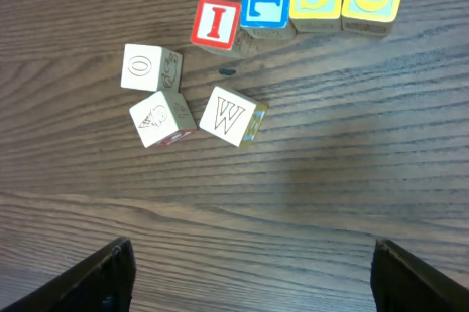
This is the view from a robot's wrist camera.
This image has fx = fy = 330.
If you guide a person sharing the camera's view toward the pale block seen at (151, 65) by clock directions, with 12 straight ahead, is it closer to 3 o'clock or 9 o'clock? Format: JSON
Answer: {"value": "9 o'clock"}
If this photo were rotated 90 degrees clockwise, would the pale block seen at (151, 65) end up below or above the blue-bordered block seen at (266, 23)? Format: JSON
Answer: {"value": "above"}
